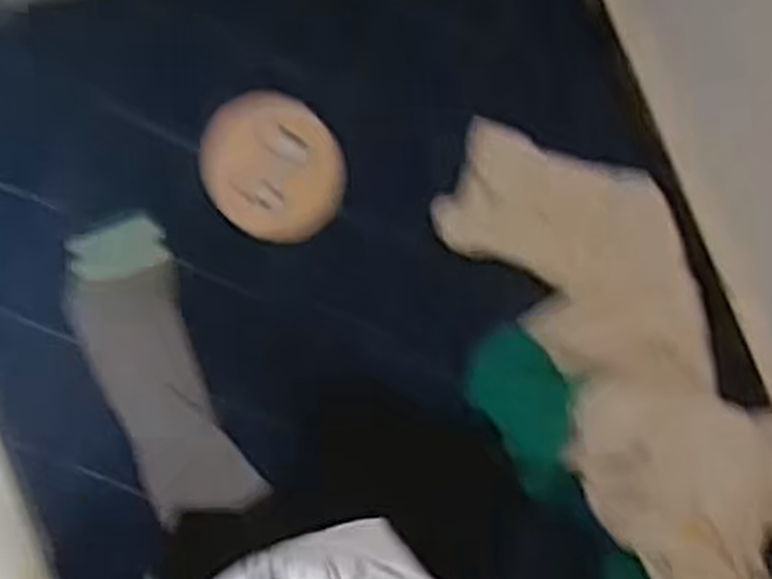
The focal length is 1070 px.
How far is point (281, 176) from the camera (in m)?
0.882
